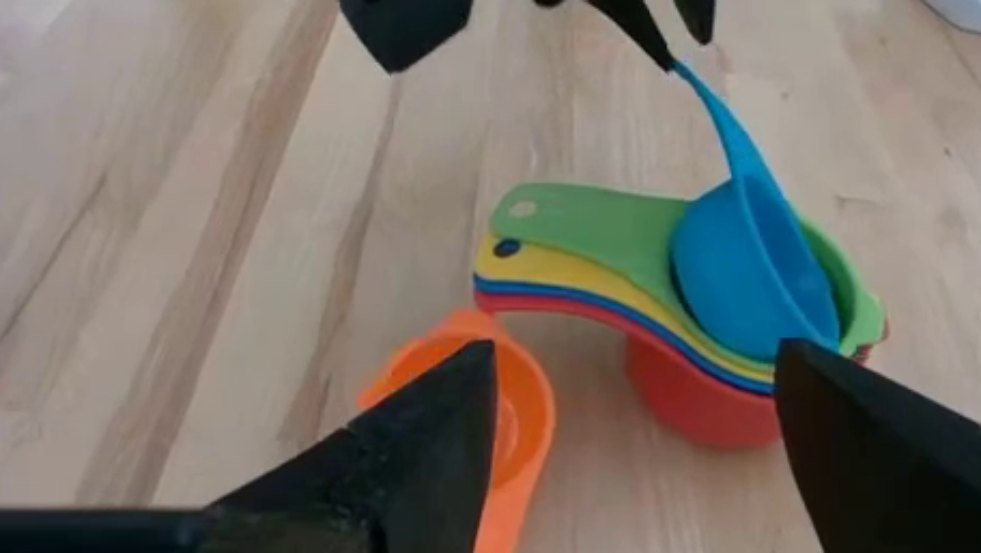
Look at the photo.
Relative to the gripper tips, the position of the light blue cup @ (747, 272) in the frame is higher.
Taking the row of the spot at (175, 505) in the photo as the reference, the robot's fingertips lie above it.
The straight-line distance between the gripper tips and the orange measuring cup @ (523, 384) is 5.5 inches.
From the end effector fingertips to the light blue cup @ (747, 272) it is 4.8 inches.
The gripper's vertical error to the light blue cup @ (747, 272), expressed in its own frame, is 1.1 inches down.
